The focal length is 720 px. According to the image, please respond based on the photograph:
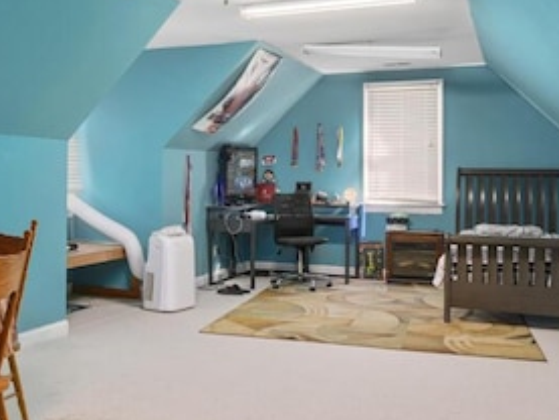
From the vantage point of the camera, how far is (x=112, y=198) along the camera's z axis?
7614 millimetres

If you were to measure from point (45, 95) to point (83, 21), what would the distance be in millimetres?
650

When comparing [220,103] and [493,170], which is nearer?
[220,103]

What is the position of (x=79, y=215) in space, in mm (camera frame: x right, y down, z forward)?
(-2071, 54, 7260)

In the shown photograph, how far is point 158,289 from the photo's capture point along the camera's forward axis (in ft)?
21.9

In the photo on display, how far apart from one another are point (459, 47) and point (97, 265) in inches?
175

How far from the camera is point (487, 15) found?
17.6 feet

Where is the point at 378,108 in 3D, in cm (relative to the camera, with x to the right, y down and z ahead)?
(124, -132, 957)

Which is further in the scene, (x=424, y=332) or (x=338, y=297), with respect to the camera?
(x=338, y=297)

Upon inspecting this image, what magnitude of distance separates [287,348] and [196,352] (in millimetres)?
688

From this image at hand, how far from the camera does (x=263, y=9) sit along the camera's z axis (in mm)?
5619

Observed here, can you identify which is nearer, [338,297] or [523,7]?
[523,7]

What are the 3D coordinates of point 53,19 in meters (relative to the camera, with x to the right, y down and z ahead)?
(-1.39, -1.18, 4.26)

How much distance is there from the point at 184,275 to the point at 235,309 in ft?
1.88

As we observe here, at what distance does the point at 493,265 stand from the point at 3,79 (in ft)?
14.1

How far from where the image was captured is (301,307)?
7075 mm

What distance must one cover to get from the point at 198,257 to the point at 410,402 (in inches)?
167

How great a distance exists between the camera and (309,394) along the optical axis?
14.2ft

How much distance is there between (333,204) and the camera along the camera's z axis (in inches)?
368

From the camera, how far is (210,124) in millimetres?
7941

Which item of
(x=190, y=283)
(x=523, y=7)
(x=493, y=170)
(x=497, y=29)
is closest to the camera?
(x=523, y=7)

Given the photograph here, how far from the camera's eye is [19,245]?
330 cm

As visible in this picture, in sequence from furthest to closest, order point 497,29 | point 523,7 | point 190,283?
point 190,283 → point 497,29 → point 523,7
